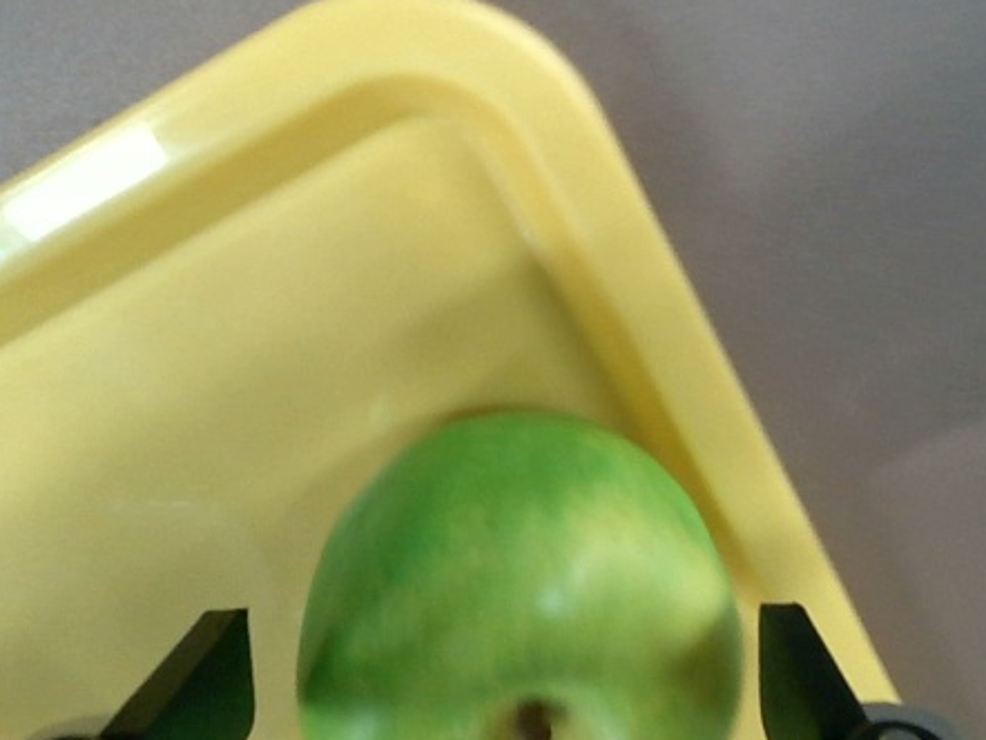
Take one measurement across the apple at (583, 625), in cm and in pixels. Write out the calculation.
True size ~ 7.4 cm
Endpoints: (304, 625), (737, 625)
Apparent size = 737 - 304 = 433 px
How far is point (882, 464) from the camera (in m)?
0.203
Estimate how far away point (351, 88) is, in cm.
14.0
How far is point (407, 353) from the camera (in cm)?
18.4
